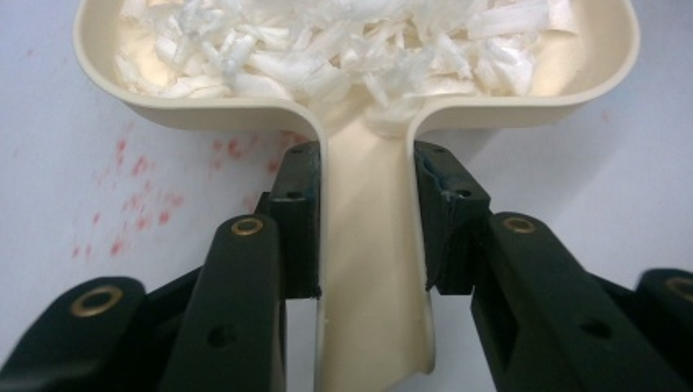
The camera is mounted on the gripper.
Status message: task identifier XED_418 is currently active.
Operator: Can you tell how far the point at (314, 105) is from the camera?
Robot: 10.6 cm
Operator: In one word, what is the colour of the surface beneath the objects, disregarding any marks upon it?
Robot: White
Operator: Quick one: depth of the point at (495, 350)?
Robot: 6.5 cm
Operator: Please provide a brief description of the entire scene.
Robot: A black two-fingered gripper is holding a cream-coloured, scoop-like object by its handle above a pale surface. The wide end of the object contains a pile of white, shredded-looking pieces. Several small red marks are visible on the surface to the left.
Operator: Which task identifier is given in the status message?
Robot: The task identifier given in the status message is XED_418.
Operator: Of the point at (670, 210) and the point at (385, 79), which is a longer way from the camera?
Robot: the point at (670, 210)
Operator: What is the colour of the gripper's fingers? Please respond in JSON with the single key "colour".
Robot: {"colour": "black"}
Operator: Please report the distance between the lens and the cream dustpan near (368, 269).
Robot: 9.4 cm
